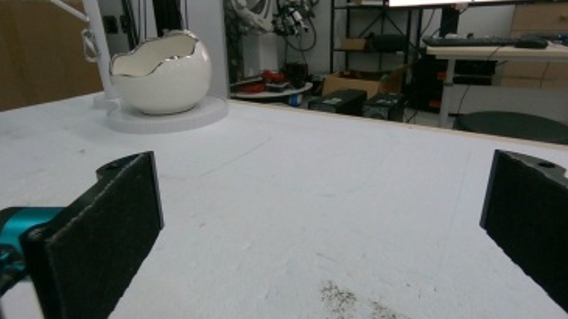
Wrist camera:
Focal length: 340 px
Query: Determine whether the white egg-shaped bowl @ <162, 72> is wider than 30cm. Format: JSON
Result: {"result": false}
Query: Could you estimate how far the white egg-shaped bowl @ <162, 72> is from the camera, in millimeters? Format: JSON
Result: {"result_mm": 401}
